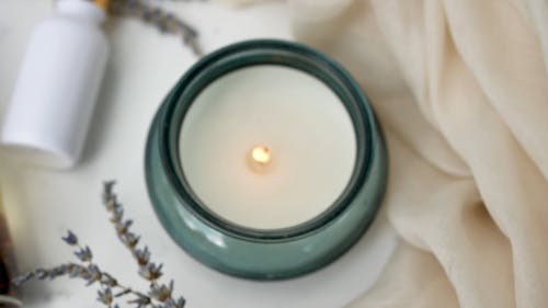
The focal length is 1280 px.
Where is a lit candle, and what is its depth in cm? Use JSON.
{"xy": [265, 161], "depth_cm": 53.3}
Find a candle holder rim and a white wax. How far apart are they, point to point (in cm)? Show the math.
Candle holder rim: pixel (267, 232), depth ≈ 48.8 cm
White wax: pixel (272, 126), depth ≈ 54.5 cm
Offset in the image plane ≈ 4.2 cm
Depth offset = 54.5 − 48.8 = 5.7 cm
Total distance = √(offset in the image plane² + depth offset²) = √(4.2² + 5.7²) = 7.1 cm
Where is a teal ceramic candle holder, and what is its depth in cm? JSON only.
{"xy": [248, 240], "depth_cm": 49.0}
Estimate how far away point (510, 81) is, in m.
0.49
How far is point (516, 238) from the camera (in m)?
0.48
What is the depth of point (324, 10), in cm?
53.7
